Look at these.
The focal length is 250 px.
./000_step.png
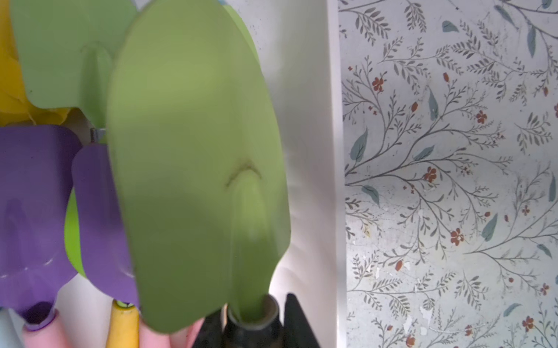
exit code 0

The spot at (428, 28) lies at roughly 26 centimeters from the camera.
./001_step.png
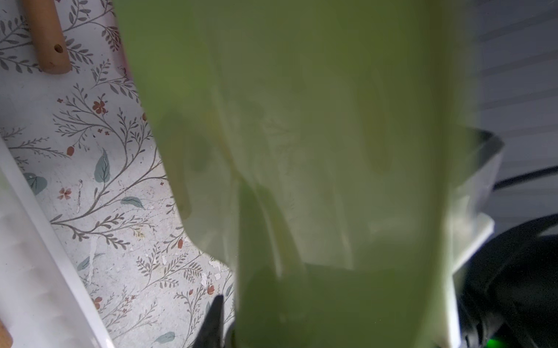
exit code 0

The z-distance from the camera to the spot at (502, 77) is 57 centimeters.
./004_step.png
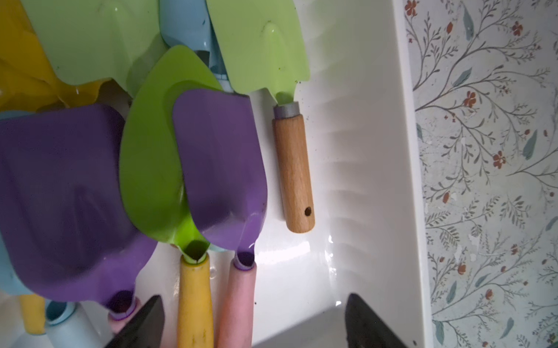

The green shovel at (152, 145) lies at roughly 12 centimeters from the camera.
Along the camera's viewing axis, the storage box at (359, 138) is 17 centimeters out.
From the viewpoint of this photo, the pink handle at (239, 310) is 15 centimeters away.
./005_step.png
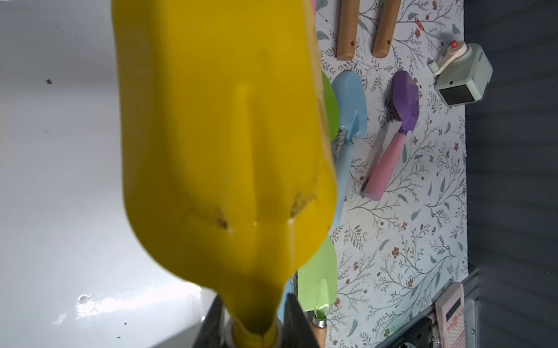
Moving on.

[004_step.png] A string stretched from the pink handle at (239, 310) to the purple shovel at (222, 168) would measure 9 centimeters.
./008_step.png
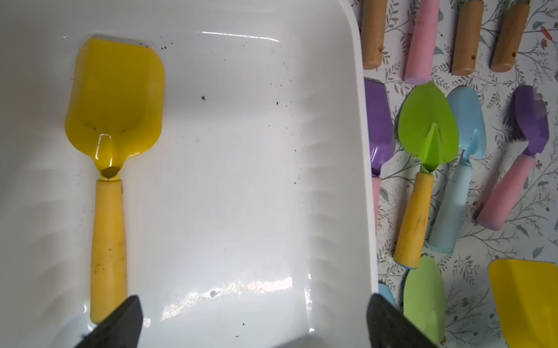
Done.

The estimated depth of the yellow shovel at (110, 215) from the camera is 16 centimeters.
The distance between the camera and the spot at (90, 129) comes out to 16 centimeters.
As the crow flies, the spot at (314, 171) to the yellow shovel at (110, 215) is 18 centimeters.
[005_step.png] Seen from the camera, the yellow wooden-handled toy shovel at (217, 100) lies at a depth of 6 centimeters.
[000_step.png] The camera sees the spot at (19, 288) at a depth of 12 centimeters.
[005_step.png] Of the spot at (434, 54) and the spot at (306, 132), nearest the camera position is the spot at (306, 132).
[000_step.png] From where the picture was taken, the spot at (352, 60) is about 23 centimeters away.
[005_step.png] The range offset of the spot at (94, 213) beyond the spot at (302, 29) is 12 centimeters.
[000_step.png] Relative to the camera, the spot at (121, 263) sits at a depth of 13 centimeters.
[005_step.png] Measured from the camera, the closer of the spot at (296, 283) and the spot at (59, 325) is the spot at (59, 325).
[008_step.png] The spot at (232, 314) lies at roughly 23 centimeters from the camera.
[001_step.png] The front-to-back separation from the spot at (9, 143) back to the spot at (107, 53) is 7 centimeters.
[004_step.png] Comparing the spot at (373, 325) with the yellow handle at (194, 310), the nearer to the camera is the spot at (373, 325).
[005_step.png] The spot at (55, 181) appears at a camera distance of 17 centimeters.
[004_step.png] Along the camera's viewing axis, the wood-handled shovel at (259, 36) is 15 centimeters out.
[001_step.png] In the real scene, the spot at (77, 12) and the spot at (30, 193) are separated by 19 centimeters, point to point.
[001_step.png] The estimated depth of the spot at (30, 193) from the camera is 14 centimeters.
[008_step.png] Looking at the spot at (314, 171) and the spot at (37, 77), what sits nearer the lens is the spot at (37, 77).
